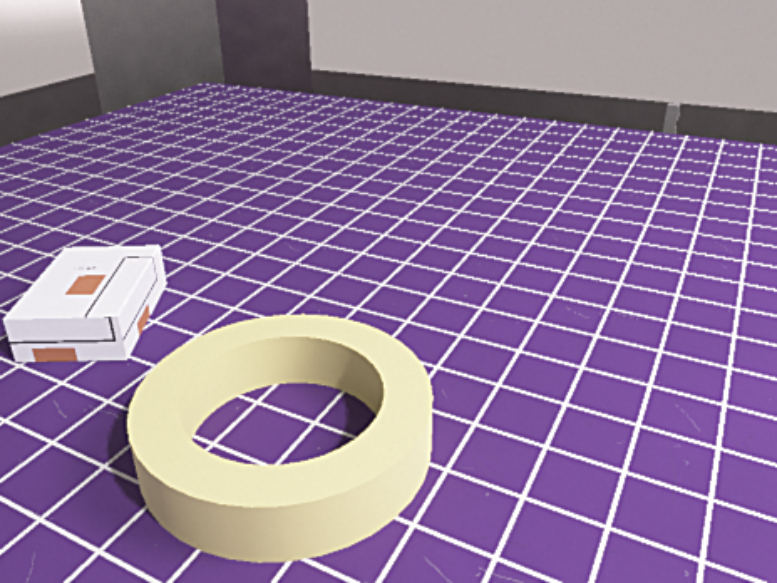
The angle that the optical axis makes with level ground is 29°.
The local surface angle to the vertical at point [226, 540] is 0°.
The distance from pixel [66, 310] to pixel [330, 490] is 17cm.
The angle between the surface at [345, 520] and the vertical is 0°.
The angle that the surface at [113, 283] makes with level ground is 0°.
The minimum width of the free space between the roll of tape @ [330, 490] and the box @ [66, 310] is 4cm.
